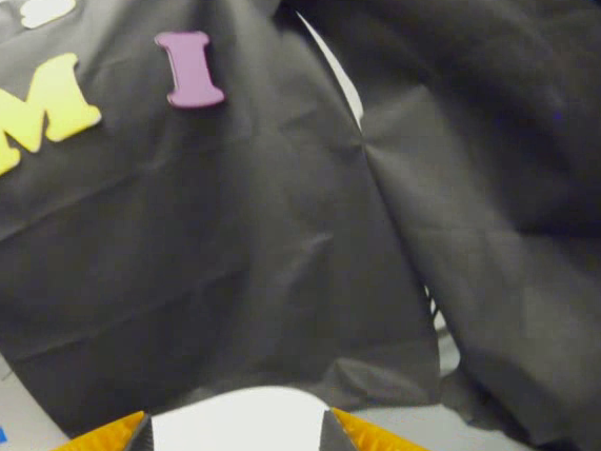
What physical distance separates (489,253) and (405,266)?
38.3 cm

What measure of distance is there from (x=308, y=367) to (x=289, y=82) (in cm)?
100.2

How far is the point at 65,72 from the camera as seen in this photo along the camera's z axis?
76.6cm

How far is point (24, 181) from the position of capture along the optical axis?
2.464ft

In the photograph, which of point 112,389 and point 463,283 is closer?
point 463,283

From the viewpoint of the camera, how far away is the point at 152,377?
909 millimetres

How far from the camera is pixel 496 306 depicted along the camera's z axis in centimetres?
55.6

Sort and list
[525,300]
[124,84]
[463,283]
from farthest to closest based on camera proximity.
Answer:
[124,84], [463,283], [525,300]

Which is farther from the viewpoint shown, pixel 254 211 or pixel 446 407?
pixel 254 211

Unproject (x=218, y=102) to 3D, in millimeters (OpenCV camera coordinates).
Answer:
(-225, -433, 941)

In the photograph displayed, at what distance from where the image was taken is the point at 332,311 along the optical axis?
102.1 cm

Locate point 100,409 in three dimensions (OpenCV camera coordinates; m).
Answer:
(-0.681, 0.712, 0.853)

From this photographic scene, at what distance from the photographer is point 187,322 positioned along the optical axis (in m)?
0.940

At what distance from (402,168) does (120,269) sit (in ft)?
2.644

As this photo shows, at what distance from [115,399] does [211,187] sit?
877mm

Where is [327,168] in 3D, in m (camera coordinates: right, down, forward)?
(0.081, -0.188, 0.951)

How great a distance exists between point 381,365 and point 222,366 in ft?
1.698

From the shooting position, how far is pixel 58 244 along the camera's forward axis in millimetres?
797

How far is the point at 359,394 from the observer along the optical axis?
938mm

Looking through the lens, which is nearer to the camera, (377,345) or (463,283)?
(463,283)

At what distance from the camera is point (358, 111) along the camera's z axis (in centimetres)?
81.9

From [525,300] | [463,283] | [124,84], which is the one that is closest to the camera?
[525,300]

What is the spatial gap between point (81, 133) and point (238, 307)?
77.9cm
